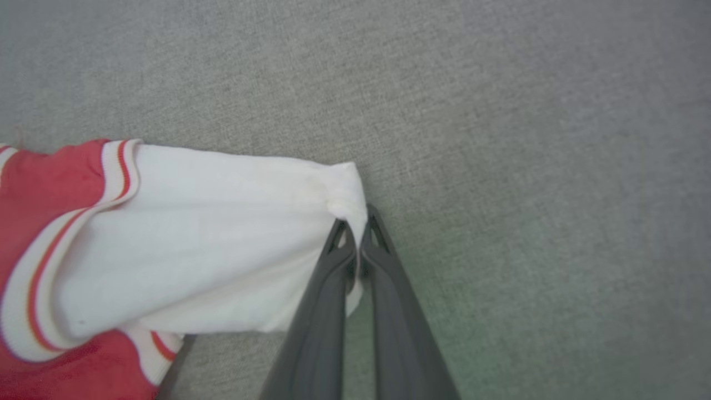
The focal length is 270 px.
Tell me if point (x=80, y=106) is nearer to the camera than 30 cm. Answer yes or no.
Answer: yes
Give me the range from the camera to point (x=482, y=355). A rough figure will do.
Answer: 10 cm
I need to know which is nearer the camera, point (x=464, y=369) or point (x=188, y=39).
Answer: point (x=464, y=369)
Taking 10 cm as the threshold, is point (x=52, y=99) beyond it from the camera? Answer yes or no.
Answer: yes
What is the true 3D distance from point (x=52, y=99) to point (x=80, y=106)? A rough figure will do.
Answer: 3 cm
